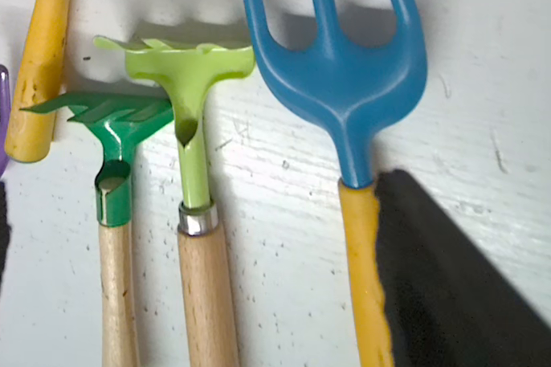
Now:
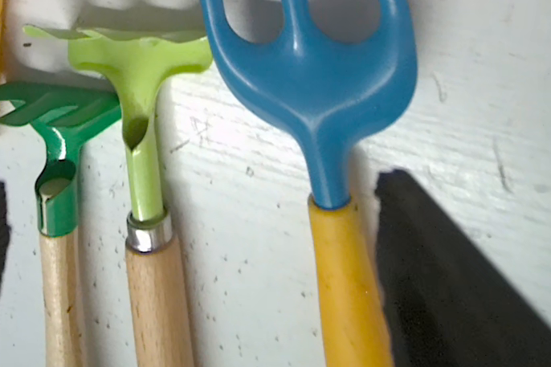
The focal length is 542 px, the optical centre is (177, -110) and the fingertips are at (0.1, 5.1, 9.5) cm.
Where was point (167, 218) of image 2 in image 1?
[213, 207]
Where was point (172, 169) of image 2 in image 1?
[216, 165]
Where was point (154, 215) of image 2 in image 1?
[203, 204]
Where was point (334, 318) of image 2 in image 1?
[362, 285]
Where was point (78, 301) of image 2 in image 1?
[131, 287]
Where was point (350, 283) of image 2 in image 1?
[374, 253]
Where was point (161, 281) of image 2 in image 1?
[209, 262]
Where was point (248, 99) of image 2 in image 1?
[286, 98]
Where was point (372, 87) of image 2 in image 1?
[391, 84]
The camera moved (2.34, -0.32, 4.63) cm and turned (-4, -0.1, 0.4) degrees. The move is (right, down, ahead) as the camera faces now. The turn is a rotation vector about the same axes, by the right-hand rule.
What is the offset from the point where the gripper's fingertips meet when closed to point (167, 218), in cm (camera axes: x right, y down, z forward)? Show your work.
Match in image 1: (213, 207)
Lens distortion: small
Without the rotation = (213, 207) rotated by (4, 0.1, -0.4) degrees = (215, 158)
Shift in y = 158 − 218 = -60 px
Pixels from centre = 158 − (-110) = 268 px
Depth = (focal length × move down − pixels from centre × move ahead) / shift = (542 × (-0.32) − 268 × 4.63) / (-60) = (-173.44 − 1240.84) / (-60) = -1414.28 / (-60) = 23.6 cm
Right of the camera ≈ -0.5 cm
Down from the camera ≈ 13.4 cm
Offset = (right, down, depth) − fingertips = (-0.5, 13.4, 23.6) − (0.1, 5.1, 9.5) = (-0.6, 8.3, 14.1) cm
Would the fingertips close on that exact spot? no
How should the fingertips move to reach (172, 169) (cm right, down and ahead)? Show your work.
Match in image 1: (216, 165)
Lens distortion: small
Without the rotation = (216, 165) rotated by (4, 0.1, -0.4) degrees = (217, 119)
Shift in y = 119 − 169 = -50 px
Pixels from centre = 119 − (-110) = 229 px
Depth = (focal length × move down − pixels from centre × move ahead) / shift = (542 × (-0.32) − 229 × 4.63) / (-50) = (-173.44 − 1060.27) / (-50) = -1233.71 / (-50) = 24.7 cm
Right of the camera ≈ -0.3 cm
Down from the camera ≈ 11.8 cm
Offset = (right, down, depth) − fingertips = (-0.3, 11.8, 24.7) − (0.1, 5.1, 9.5) = (-0.4, 6.7, 15.2) cm
Would the fingertips close on that exact spot? no
